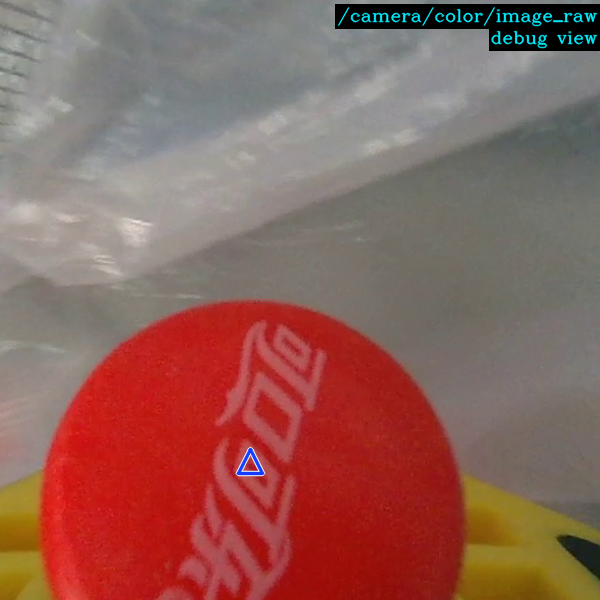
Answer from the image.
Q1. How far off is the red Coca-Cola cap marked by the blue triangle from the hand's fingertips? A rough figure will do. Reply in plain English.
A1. The gap is 49 millimetres.

